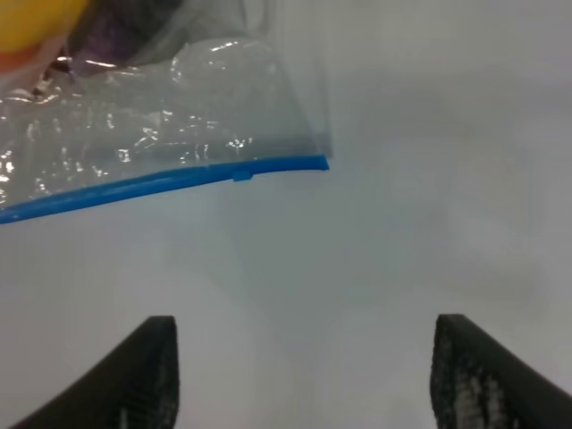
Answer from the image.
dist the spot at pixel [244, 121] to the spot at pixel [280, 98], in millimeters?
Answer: Close to 25 millimeters.
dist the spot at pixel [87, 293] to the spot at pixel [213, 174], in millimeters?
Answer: Close to 138 millimeters.
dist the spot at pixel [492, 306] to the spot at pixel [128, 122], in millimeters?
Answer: Close to 237 millimeters.
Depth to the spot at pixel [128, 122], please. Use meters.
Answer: 0.344 meters.
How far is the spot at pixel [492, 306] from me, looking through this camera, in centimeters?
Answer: Close to 24.6 centimeters.
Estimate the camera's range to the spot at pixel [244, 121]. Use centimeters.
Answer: Roughly 31.0 centimeters.
